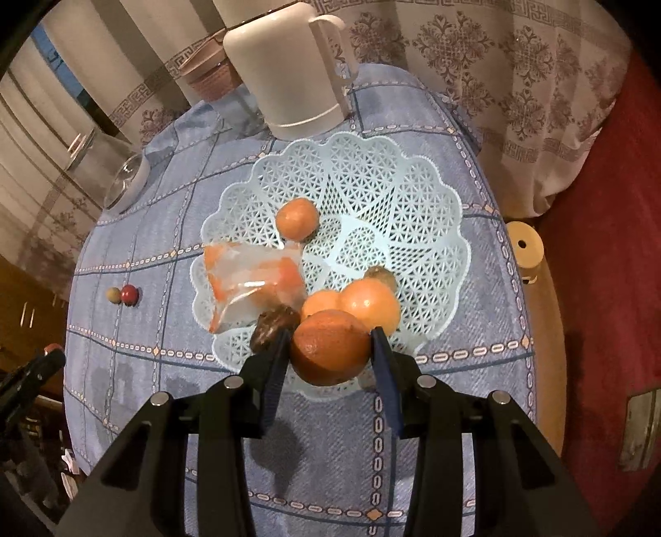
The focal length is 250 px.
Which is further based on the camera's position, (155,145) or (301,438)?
(155,145)

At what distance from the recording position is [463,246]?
5.66 inches

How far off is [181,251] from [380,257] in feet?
0.815

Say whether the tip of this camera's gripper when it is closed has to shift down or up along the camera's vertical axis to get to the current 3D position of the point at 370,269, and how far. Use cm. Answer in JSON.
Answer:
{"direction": "up", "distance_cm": 3.7}

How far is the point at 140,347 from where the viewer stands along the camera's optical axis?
25.6 centimetres

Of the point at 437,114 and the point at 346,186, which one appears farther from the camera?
the point at 437,114

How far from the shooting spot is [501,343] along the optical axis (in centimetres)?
15.8

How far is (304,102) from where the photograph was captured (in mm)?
265

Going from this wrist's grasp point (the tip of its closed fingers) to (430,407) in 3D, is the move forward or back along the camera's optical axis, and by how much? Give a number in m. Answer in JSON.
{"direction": "back", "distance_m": 0.064}

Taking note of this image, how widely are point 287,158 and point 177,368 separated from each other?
248 mm

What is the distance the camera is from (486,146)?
0.540 metres

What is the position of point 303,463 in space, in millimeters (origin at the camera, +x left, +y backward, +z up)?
(19, -159, -154)

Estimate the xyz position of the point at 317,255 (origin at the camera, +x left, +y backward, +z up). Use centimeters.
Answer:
(0.9, -22.9, 1.3)

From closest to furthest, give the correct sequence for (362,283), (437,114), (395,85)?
1. (362,283)
2. (437,114)
3. (395,85)

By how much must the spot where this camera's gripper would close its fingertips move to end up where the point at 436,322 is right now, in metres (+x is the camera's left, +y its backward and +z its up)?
(-0.062, -0.007, 0.006)

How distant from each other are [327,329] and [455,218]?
0.116 metres

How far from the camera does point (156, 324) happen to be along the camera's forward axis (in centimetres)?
25.9

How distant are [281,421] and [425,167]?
0.762ft

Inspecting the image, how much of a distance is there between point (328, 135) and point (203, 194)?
190mm

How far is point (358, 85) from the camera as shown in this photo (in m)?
0.330

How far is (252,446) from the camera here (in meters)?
0.173

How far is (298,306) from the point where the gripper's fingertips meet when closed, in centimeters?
6.5

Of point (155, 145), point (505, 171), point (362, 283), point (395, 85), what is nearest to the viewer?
point (362, 283)

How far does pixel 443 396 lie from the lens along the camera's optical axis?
6.9cm

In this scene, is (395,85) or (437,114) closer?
(437,114)

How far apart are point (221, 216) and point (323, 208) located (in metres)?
0.099

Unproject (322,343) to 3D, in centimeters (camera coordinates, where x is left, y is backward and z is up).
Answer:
(0.2, -10.6, -3.1)
